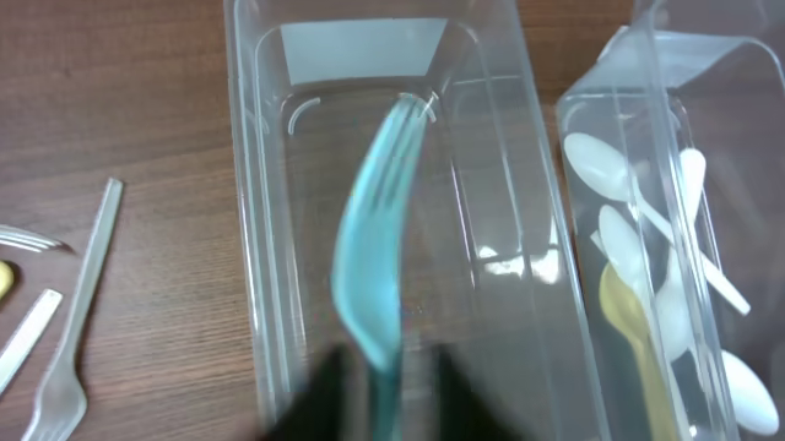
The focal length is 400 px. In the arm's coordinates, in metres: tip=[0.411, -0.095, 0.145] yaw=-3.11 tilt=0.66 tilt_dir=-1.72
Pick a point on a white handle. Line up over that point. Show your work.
White handle: at (27, 337)
Going straight down, the gripper lands at: (355, 324)
Offset right in the picture ≈ -0.181 m
Offset up in the picture ≈ -0.008 m
Picture right, in the arm's axes = (cos(yaw), sin(yaw)) = (cos(-3.11), sin(-3.11)) = (-1.000, -0.032)
Picture up, in the arm's axes = (-sin(yaw), cos(yaw)) = (0.032, -1.000)
Move = offset right × picture right + offset up × picture up = -0.181 × (-1.000, -0.032) + (-0.008) × (0.032, -1.000) = (0.181, 0.014) m
Goal = tip + move = (0.411, -0.095) + (0.181, 0.014) = (0.592, -0.081) m
Distance to move = √(0.181² + 0.014²) = 0.182 m
Lined up to begin with (within 0.02 m)? 0.182 ≥ 0.02, so no
